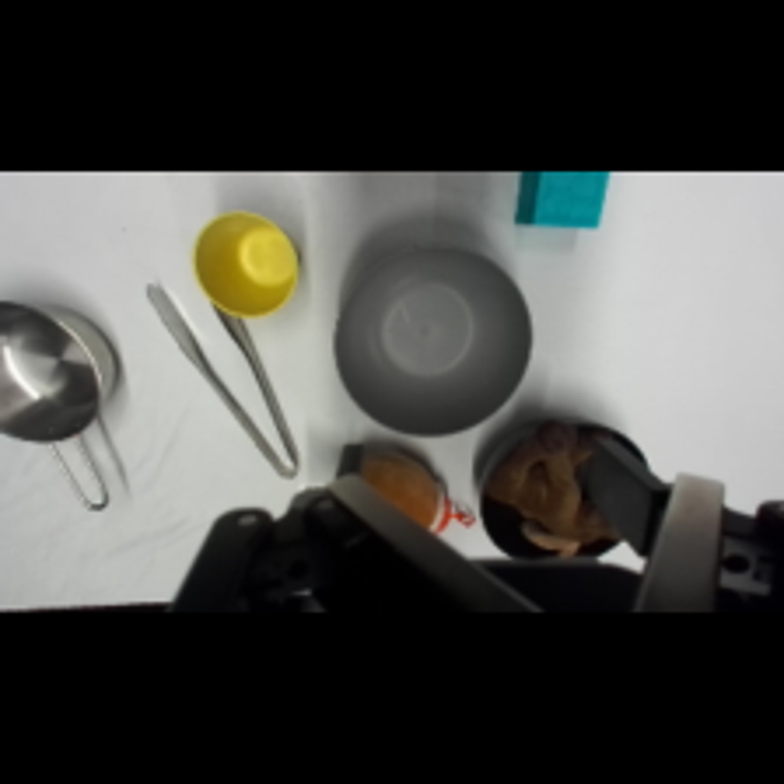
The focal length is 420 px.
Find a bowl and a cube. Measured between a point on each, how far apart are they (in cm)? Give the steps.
Bowl: at (432, 337), depth ≈ 42.2 cm
Cube: at (561, 197), depth ≈ 33.9 cm
Offset in the image plane ≈ 14.0 cm
Depth offset = 42.2 − 33.9 = 8.3 cm
Total distance = √(offset in the image plane² + depth offset²) = √(14.0² + 8.3²) = 16.3 cm
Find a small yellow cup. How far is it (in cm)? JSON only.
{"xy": [246, 264], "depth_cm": 39.4}
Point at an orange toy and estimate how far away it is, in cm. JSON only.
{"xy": [407, 488], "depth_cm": 41.8}
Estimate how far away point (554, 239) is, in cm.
40.1
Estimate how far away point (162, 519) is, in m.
0.494
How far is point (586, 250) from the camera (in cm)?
40.6
